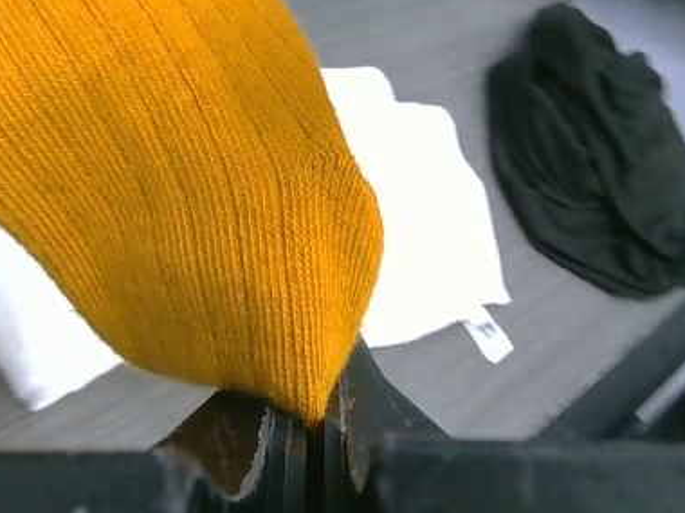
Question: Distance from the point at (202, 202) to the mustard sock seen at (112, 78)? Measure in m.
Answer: approx. 0.019 m

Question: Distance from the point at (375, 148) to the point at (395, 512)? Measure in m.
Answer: approx. 0.515 m

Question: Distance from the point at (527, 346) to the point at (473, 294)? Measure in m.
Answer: approx. 0.066 m

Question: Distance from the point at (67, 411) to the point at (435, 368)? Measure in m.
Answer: approx. 0.249 m

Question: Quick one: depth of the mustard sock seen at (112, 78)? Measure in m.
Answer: approx. 0.087 m

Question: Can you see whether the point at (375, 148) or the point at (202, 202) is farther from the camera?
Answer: the point at (375, 148)

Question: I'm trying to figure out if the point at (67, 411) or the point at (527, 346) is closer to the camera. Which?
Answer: the point at (67, 411)

